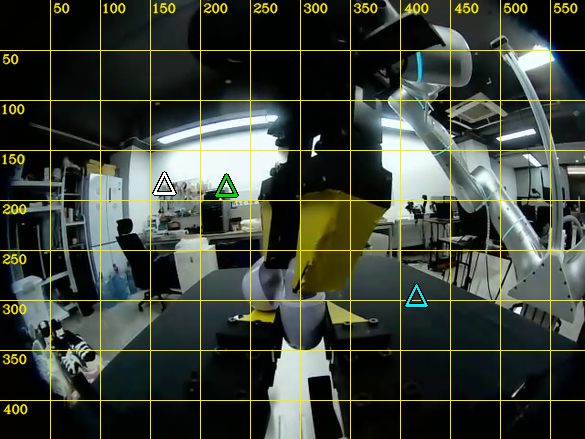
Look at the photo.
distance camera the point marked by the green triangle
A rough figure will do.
Depth: 3.0 m.
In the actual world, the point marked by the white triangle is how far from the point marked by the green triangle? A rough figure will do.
Roughly 1.4 m in a straight line.
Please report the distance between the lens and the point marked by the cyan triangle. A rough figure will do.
The camera is 0.4 m from the point marked by the cyan triangle.
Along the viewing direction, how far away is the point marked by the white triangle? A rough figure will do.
Around 2.9 m.
